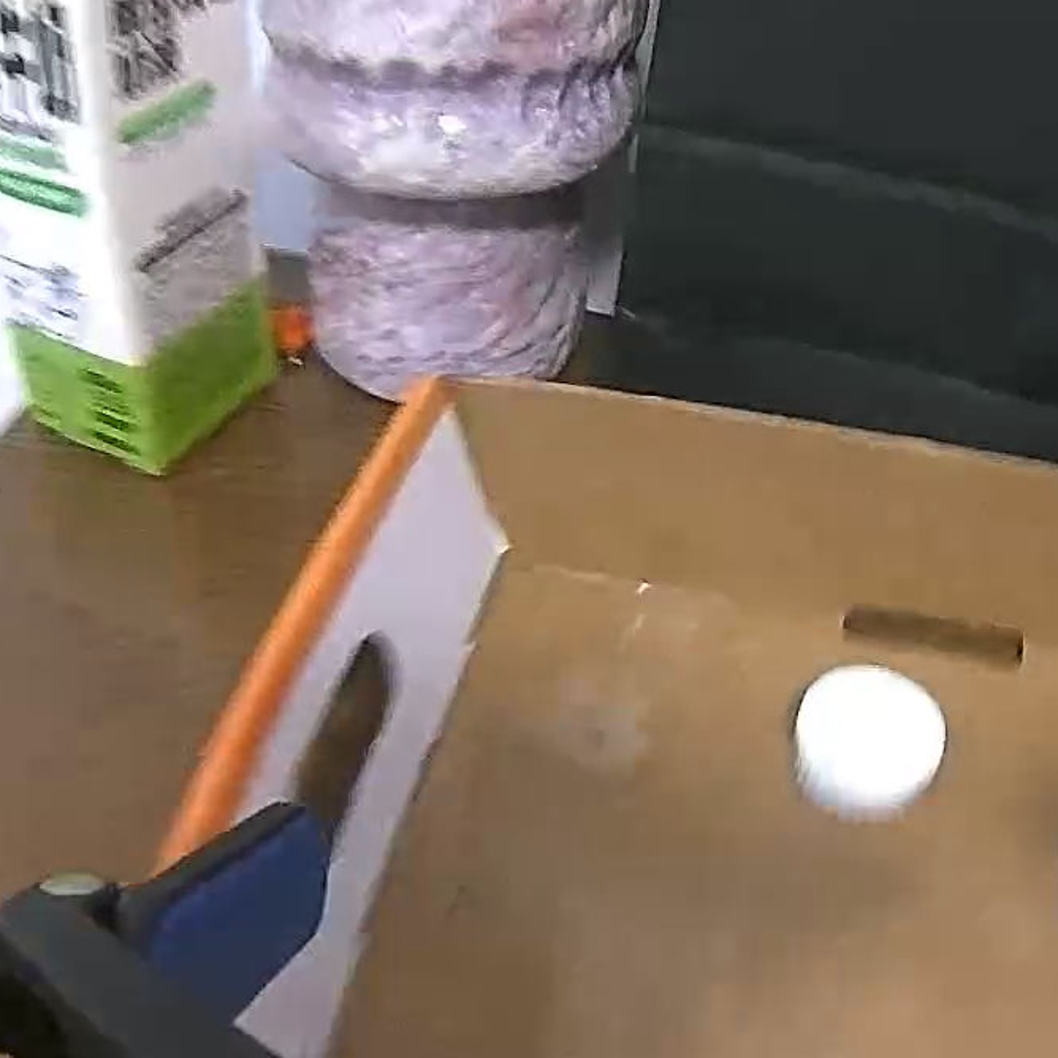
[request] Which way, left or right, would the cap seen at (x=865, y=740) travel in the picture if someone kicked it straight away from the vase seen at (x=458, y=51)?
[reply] right
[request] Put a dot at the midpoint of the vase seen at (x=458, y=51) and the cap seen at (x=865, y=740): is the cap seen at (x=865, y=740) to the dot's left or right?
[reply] right
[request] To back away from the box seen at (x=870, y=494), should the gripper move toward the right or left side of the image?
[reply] left
